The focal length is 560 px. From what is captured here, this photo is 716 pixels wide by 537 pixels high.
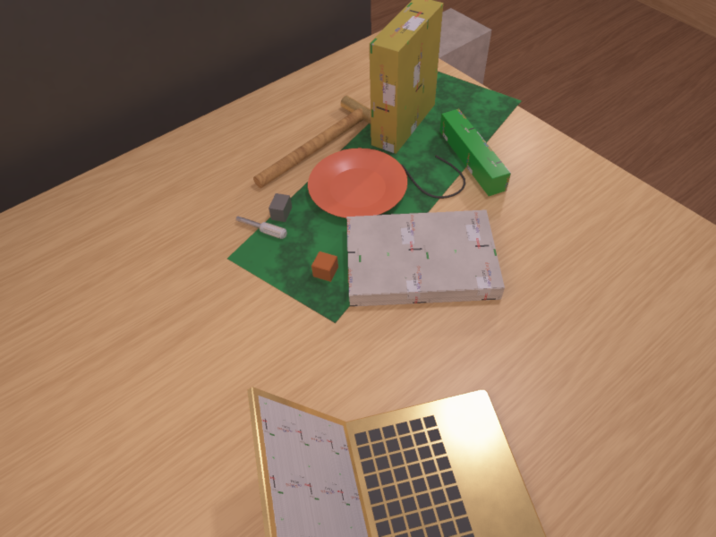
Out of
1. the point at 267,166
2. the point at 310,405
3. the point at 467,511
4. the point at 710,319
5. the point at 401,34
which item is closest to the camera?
the point at 467,511

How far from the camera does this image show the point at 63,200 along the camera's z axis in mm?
1048

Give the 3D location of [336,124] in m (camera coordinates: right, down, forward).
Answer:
(-0.044, -0.287, 1.112)

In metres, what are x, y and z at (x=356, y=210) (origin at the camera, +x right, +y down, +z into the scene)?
(-0.002, -0.103, 0.990)

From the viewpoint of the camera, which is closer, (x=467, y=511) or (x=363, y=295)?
(x=467, y=511)

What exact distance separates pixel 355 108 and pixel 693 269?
685 millimetres

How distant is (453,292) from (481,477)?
0.900 ft

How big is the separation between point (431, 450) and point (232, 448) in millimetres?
267

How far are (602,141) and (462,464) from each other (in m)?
2.07

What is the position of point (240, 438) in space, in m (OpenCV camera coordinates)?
(-0.160, 0.231, 0.758)

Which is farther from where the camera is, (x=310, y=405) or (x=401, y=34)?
(x=401, y=34)

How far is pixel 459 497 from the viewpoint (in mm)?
689

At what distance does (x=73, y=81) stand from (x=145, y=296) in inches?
18.23

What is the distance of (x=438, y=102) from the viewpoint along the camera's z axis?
118.4 cm

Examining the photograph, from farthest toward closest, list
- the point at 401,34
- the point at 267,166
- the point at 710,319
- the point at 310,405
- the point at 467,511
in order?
1. the point at 267,166
2. the point at 401,34
3. the point at 710,319
4. the point at 310,405
5. the point at 467,511

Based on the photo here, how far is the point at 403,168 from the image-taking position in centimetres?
103.8

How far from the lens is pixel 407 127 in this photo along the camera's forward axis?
1090mm

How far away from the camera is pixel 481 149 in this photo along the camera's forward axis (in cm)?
102.3

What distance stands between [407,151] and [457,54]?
1.43 m

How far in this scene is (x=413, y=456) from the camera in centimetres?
72.2

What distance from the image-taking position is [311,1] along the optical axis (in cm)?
127.7

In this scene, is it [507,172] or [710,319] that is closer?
[710,319]

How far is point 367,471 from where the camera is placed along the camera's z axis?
712 mm
